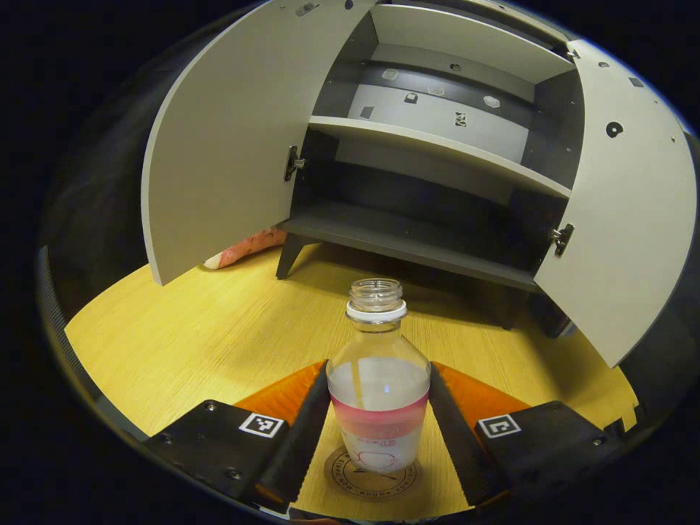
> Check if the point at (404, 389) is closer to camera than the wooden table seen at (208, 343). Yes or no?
yes
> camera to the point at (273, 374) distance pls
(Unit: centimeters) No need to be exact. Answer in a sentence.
Seen from the camera, the point at (273, 374) lies at a depth of 22 cm.
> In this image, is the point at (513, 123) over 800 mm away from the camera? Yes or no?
no
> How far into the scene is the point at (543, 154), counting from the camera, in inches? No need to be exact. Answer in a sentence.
The point at (543, 154) appears at a camera distance of 13 in.
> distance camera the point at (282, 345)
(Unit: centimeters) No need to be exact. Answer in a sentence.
In this image, the depth of the point at (282, 345) is roughly 26 cm.
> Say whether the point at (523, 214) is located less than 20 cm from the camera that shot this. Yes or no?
no
